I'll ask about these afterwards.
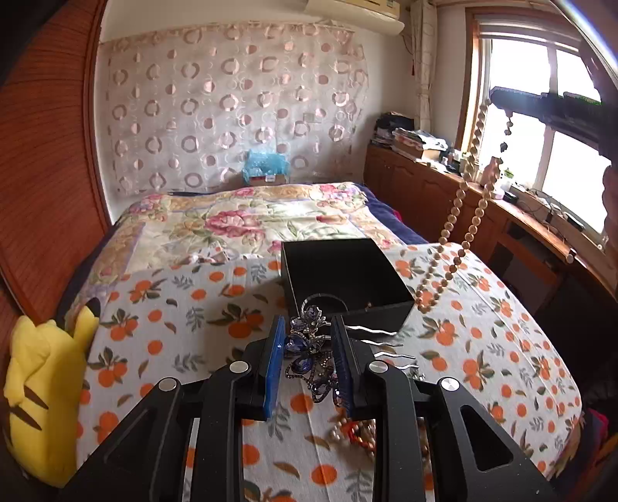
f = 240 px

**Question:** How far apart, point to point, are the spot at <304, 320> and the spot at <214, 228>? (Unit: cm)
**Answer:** 97.3cm

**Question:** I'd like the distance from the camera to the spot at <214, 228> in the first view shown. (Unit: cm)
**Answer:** 98.6cm

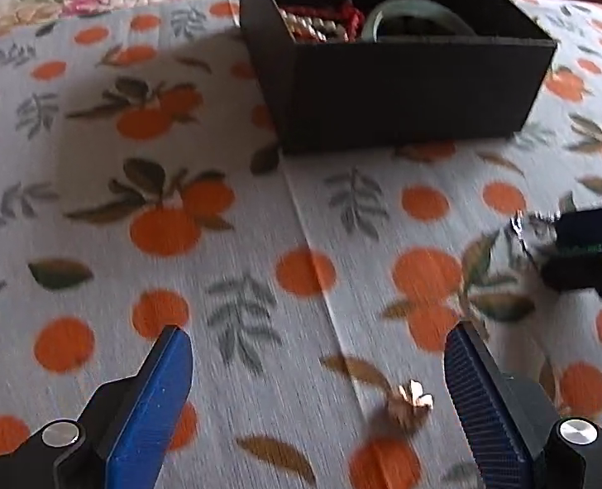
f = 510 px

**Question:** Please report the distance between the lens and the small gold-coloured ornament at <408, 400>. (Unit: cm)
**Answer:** 14.8cm

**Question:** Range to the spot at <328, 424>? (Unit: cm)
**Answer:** 14.6cm

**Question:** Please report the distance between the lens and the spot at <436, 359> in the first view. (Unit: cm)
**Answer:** 23.5cm

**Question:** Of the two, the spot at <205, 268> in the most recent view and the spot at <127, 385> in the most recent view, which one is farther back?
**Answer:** The spot at <205, 268> in the most recent view

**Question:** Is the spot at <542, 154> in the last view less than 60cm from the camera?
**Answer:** Yep

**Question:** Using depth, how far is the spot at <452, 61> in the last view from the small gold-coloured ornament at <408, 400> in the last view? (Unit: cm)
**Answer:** 13.4cm

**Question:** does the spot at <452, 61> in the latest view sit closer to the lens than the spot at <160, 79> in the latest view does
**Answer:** Yep

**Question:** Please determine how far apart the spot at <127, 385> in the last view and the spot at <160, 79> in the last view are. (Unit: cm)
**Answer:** 19.6cm

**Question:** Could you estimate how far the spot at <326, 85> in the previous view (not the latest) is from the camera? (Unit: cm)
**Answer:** 160.1cm

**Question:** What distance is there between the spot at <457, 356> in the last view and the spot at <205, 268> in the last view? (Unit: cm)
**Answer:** 9.9cm

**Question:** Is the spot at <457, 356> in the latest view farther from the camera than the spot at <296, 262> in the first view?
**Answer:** Nope

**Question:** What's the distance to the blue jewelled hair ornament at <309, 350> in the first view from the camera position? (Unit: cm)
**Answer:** 11.2cm

